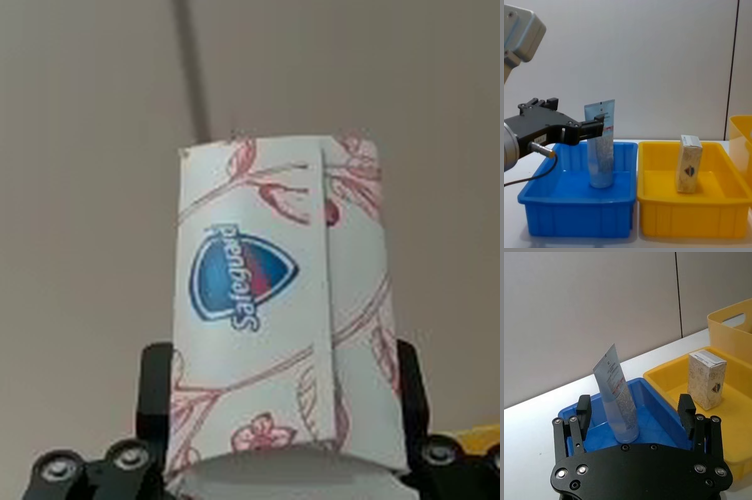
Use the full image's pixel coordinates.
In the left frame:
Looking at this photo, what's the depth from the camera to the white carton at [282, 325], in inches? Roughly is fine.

6 inches.

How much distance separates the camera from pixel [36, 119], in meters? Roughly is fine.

0.42 meters.

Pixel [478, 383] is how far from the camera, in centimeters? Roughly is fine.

52 centimeters.

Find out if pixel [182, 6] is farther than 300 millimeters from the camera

Yep.

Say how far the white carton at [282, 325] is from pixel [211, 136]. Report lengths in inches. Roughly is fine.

11 inches.

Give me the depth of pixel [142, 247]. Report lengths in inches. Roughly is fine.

18 inches.

